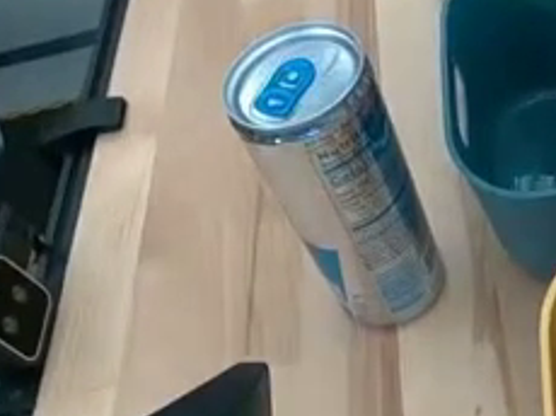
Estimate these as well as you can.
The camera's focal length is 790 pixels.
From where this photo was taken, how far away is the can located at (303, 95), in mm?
Approximately 264 mm.
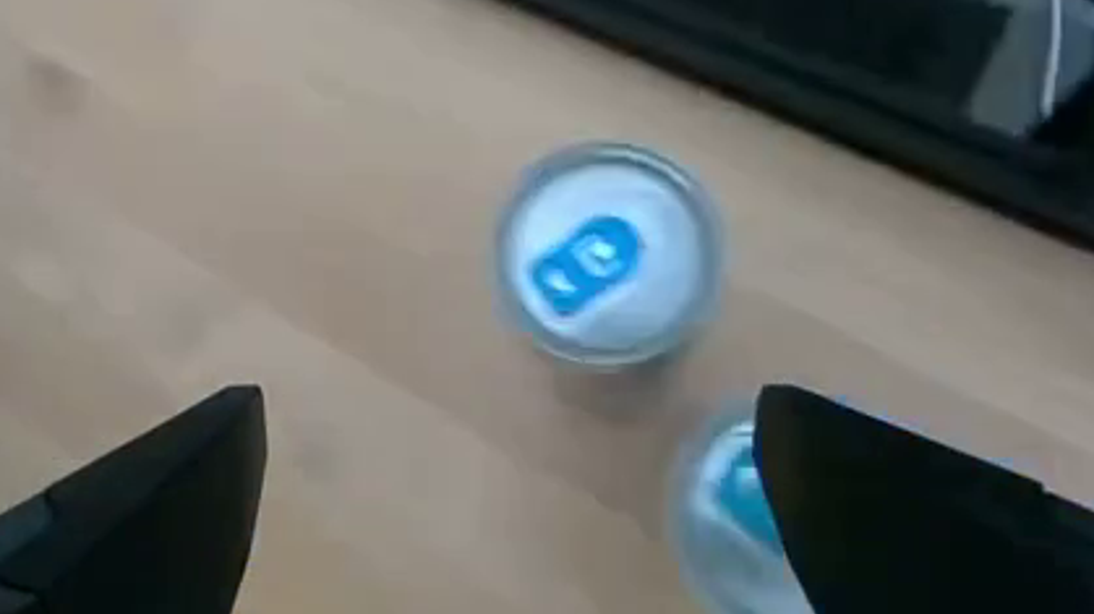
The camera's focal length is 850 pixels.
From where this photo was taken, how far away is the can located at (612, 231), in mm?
Approximately 187 mm.
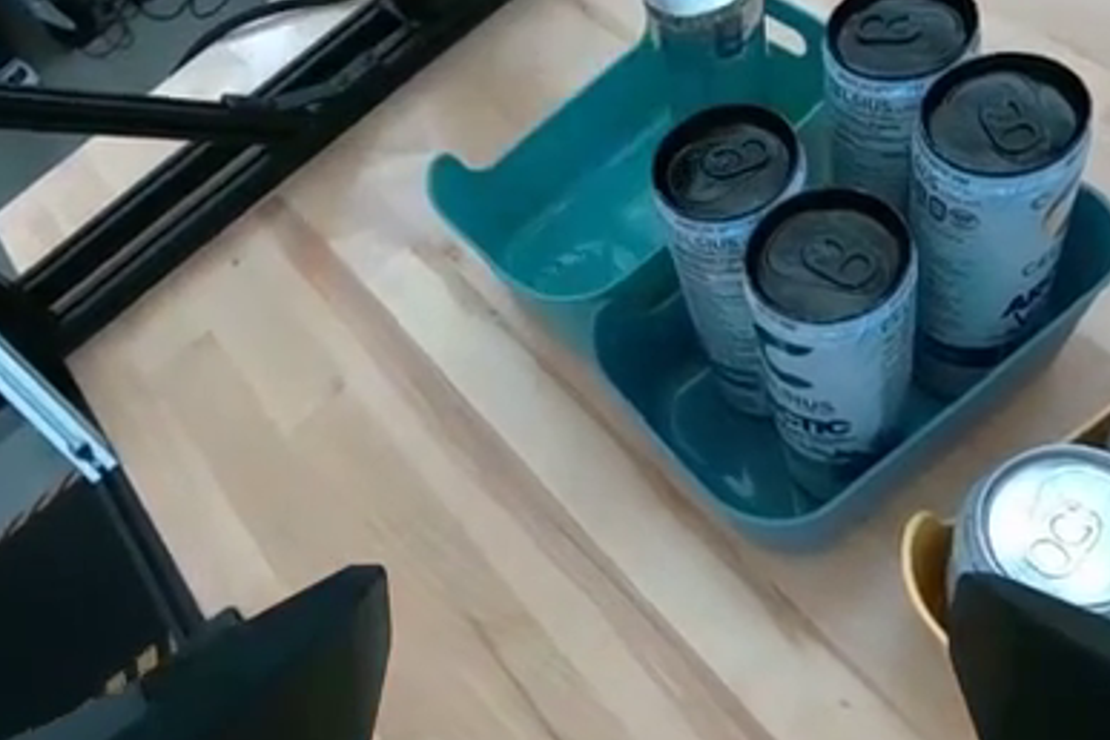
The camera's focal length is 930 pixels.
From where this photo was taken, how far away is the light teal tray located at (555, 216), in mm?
Approximately 559 mm.
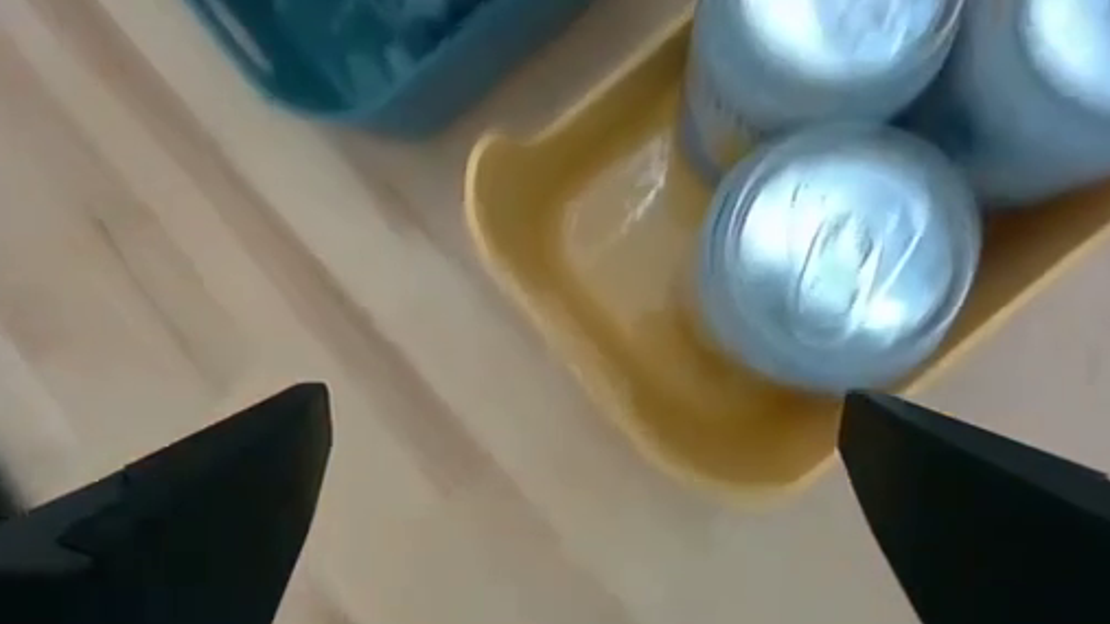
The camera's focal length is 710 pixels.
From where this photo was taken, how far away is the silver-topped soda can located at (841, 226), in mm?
Approximately 165 mm.
